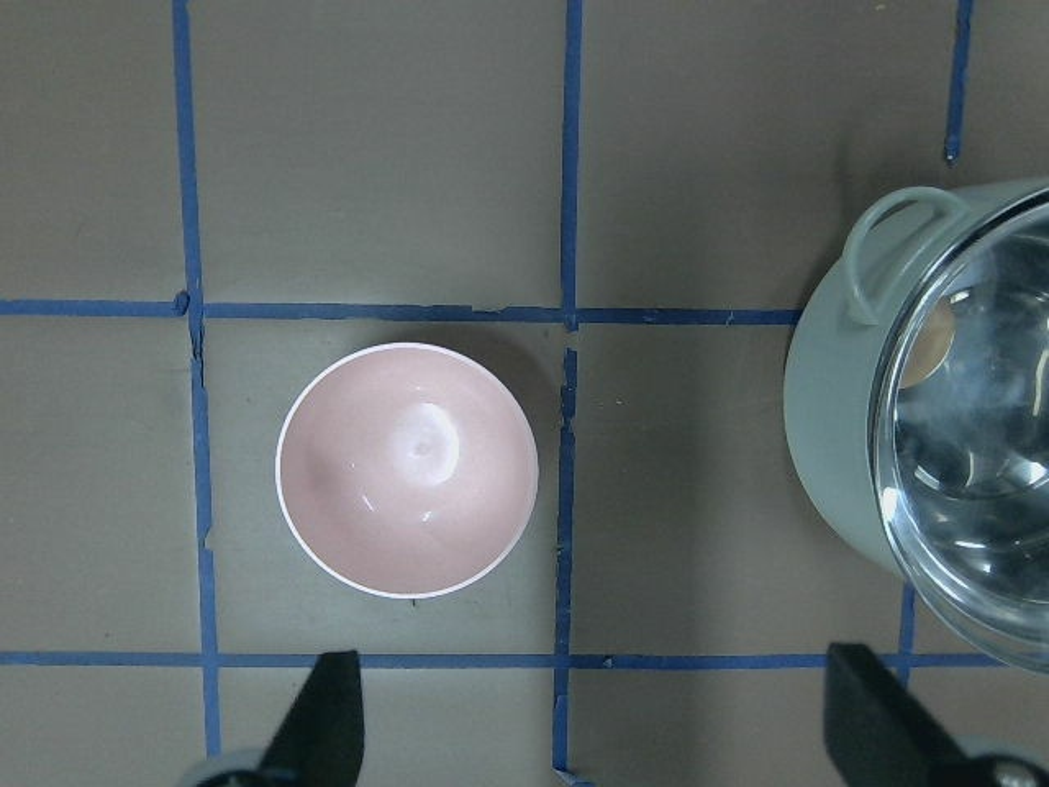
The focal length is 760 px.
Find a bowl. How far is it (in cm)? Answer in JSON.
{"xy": [410, 459], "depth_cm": 49.1}
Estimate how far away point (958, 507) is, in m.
0.463
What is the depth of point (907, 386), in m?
0.454
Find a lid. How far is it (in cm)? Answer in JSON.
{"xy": [959, 413], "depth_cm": 46.8}
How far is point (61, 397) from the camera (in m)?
0.486
